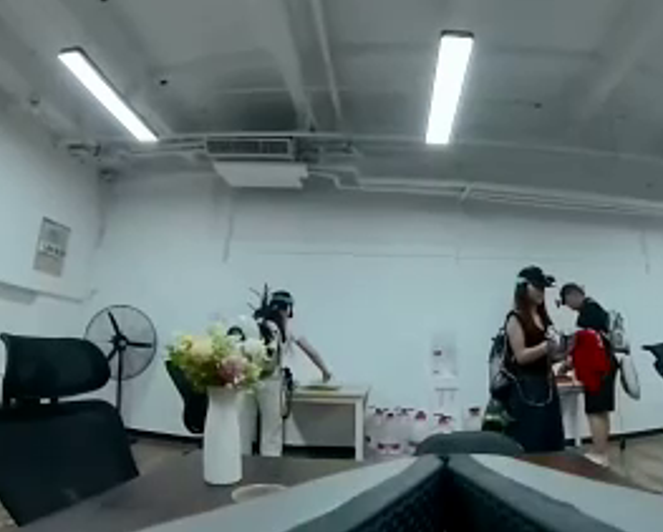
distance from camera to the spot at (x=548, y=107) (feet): 11.1
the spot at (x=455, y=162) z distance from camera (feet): 12.7
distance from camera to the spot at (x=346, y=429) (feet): 11.8
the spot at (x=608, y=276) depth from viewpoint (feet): 11.5
